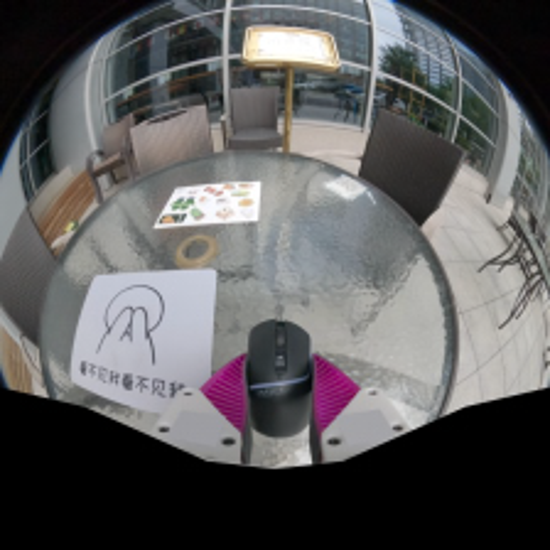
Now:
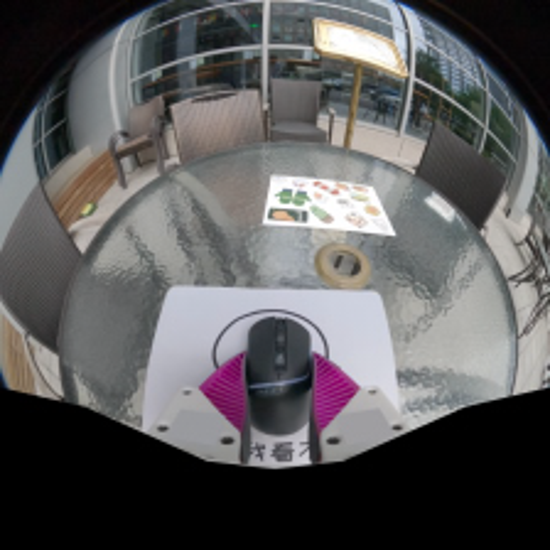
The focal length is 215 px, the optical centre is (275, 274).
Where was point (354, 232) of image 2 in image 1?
[218, 222]
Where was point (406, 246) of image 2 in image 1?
[266, 227]
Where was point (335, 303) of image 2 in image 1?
[177, 277]
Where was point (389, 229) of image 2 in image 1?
[255, 215]
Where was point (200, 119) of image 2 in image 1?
[154, 138]
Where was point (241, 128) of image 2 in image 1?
[191, 143]
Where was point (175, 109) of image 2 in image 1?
[133, 131]
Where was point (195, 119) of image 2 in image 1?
[150, 139]
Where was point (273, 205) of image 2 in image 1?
[166, 211]
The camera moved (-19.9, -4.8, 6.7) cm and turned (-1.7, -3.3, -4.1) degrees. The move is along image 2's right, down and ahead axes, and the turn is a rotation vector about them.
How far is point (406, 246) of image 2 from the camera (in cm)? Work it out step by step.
In image 1: (266, 227)
Lens distortion: too large to triangulate
Depth by eye ≈ 29.9 cm
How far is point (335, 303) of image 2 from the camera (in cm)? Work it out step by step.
In image 1: (177, 277)
Lens distortion: too large to triangulate
Depth by eye ≈ 24.2 cm
